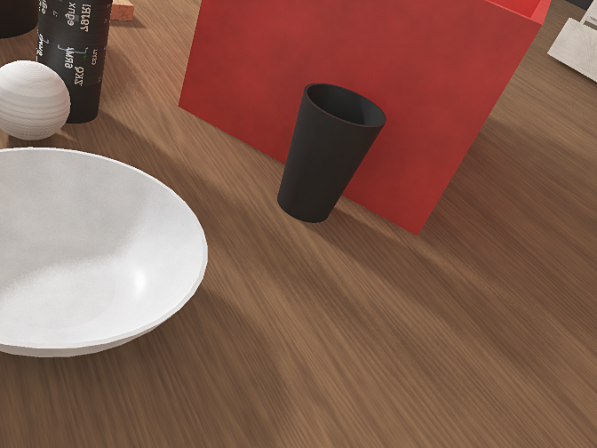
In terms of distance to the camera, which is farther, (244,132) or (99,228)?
(244,132)

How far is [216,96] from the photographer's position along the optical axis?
58.8 cm

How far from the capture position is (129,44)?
0.705 m

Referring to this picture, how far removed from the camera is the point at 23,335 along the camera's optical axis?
313 mm

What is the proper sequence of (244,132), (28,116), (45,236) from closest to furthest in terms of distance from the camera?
1. (45,236)
2. (28,116)
3. (244,132)

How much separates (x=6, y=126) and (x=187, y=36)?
0.411 metres

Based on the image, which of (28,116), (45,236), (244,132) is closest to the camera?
(45,236)

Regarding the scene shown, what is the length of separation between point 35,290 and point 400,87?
1.152 feet

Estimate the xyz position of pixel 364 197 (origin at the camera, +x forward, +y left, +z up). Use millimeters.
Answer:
(568, -68, 27)

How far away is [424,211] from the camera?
21.59 inches

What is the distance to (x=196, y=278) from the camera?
1.098 feet

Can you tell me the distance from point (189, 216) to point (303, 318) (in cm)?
11.5

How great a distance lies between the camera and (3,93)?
16.81 inches

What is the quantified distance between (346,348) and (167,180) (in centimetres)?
22.3

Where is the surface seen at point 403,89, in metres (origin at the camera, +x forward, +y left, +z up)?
(0.506, -0.096, 0.123)

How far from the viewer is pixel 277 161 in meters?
0.590

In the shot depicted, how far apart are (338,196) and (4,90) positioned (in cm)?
29.6

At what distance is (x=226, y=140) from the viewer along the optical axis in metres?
0.590

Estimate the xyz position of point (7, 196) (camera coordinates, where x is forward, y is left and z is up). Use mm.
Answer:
(372, 203, 19)

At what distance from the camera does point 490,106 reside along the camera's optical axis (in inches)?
18.98

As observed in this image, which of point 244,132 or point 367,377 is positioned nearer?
point 367,377

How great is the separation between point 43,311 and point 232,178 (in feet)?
0.795
